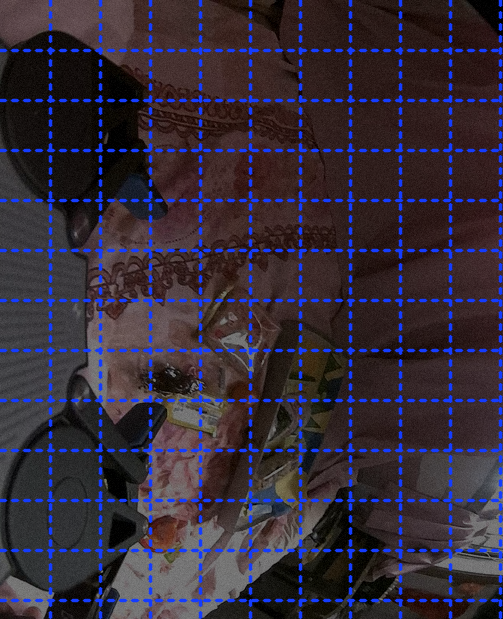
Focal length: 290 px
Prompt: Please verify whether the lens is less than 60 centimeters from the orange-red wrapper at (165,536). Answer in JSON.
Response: {"value": true}

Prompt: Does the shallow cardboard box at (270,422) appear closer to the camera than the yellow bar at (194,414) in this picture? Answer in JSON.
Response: {"value": false}

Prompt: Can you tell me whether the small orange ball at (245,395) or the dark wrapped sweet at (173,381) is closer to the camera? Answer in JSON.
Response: {"value": "dark wrapped sweet"}

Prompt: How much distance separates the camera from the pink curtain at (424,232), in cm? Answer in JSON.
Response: {"value_cm": 46.2}

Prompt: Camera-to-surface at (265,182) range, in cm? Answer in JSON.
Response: {"value_cm": 33.4}

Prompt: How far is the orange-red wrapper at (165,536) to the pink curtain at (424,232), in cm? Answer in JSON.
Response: {"value_cm": 67.2}

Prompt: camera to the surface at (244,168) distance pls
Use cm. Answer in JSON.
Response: {"value_cm": 31.0}

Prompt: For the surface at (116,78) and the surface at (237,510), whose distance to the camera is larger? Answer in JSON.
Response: {"value": "surface at (237,510)"}

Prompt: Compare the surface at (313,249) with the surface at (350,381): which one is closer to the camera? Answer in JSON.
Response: {"value": "surface at (313,249)"}

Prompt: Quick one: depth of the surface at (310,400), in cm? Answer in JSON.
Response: {"value_cm": 53.4}

